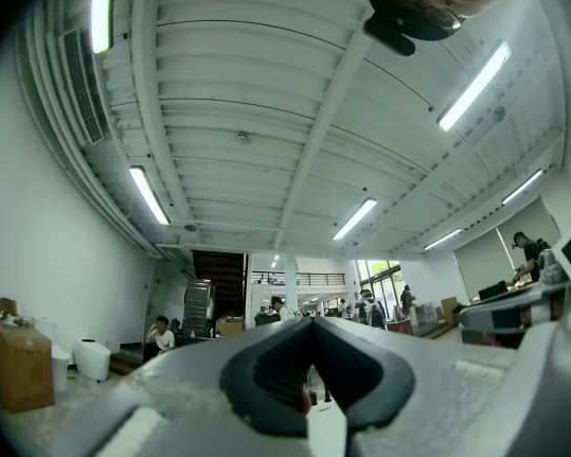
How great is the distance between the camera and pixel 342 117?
137.6cm

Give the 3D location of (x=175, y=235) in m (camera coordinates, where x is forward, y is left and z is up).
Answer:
(3.316, 2.484, -0.140)

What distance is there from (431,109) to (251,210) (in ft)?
9.31

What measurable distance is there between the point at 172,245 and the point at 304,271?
12.034 feet

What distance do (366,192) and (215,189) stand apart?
2266 mm

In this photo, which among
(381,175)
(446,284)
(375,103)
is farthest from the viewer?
(446,284)

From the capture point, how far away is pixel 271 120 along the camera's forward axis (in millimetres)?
1458

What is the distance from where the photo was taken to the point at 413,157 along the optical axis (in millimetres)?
1633

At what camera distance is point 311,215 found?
2.83m

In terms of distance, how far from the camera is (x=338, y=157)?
5.889 ft

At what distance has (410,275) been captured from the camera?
15.262 feet

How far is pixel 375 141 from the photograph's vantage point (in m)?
1.55

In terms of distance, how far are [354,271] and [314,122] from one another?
478.9 centimetres

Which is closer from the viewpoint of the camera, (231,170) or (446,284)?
(231,170)

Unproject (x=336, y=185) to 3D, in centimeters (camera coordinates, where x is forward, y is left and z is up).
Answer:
(218.1, -71.8, 63.4)

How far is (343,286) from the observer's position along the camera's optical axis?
4.83 m

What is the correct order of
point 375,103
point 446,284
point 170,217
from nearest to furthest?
point 375,103 → point 170,217 → point 446,284

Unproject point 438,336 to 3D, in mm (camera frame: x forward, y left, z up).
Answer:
(2540, -3976, -2899)

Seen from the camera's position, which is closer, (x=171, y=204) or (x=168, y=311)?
(x=171, y=204)

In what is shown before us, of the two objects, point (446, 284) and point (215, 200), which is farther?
point (446, 284)

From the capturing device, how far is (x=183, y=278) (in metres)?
4.47

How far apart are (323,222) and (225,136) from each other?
217.9 cm

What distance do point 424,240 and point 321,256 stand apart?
293.4 centimetres
